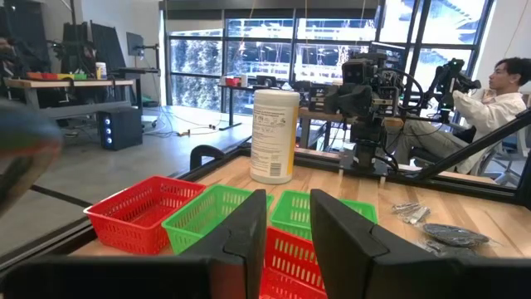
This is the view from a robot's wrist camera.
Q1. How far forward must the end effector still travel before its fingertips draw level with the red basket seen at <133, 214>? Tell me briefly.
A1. Roughly 11.3 inches ahead of the tips.

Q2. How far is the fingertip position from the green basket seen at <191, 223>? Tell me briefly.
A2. About 13.4 inches from the green basket seen at <191, 223>.

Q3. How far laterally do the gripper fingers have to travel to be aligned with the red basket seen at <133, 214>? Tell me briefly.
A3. My estimate is 9.2 inches to the left.

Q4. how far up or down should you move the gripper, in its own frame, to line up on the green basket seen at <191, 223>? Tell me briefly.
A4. It's 7.4 inches down in the gripper's frame.

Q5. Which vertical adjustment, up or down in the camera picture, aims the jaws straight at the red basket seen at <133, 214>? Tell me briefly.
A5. Down in the wrist-cam view.

